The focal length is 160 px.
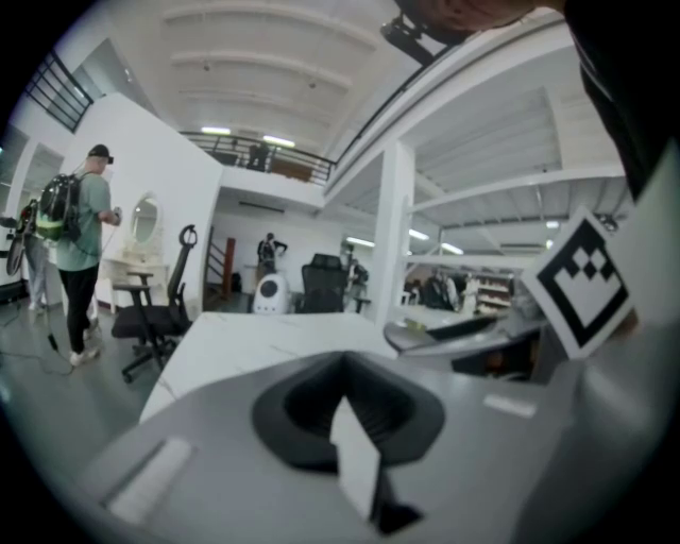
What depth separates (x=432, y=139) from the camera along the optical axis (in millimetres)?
1368

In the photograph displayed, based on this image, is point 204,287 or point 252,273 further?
point 252,273

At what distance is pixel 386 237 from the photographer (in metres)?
1.295

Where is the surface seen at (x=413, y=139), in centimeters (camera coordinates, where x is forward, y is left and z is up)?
(120.8, -70.2, 129.2)

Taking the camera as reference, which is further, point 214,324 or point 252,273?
point 252,273

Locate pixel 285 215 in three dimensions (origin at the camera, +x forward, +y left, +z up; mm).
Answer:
(4085, 1525, 1571)

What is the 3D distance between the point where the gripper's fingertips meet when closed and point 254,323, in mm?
525

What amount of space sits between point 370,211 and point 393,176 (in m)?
2.734

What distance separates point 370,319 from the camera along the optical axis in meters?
1.350

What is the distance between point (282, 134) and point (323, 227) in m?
4.224

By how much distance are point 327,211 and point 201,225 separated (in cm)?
275.4

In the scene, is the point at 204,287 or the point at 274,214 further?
the point at 274,214

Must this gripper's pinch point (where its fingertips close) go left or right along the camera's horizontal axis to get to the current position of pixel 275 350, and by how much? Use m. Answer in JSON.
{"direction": "left", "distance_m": 0.182}

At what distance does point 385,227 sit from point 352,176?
1304mm

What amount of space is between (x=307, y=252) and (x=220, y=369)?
4299 millimetres

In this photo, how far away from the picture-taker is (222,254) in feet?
8.768

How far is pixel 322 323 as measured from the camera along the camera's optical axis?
0.628 metres

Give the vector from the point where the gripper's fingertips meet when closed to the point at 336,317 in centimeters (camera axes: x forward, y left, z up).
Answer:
(62.8, 3.2, -15.6)

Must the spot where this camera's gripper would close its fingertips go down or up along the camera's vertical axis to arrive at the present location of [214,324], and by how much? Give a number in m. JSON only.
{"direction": "down", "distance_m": 0.115}

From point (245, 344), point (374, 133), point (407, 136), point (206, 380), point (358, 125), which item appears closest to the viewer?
point (206, 380)

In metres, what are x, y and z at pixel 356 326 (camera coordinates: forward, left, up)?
(0.644, -0.063, -0.225)

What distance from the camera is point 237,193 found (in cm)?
298.6

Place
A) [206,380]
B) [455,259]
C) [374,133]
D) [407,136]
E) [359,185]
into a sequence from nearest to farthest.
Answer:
1. [206,380]
2. [455,259]
3. [407,136]
4. [374,133]
5. [359,185]

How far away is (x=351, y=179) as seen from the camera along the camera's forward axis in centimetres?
216.0

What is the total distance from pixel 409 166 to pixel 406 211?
537mm

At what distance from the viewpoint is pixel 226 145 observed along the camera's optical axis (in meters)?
2.681

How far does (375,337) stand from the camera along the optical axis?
56.1 centimetres
